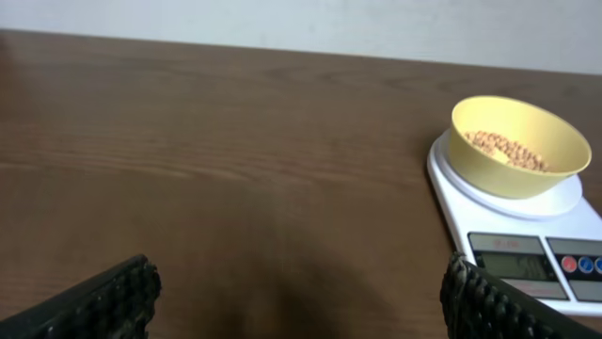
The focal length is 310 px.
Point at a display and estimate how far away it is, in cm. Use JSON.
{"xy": [519, 266], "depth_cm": 25.3}
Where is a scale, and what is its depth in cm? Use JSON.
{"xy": [530, 238], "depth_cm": 27.2}
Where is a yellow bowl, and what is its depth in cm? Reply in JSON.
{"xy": [506, 117], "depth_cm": 33.7}
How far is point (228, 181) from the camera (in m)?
0.321
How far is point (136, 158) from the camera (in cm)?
33.4
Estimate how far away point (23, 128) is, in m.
0.354
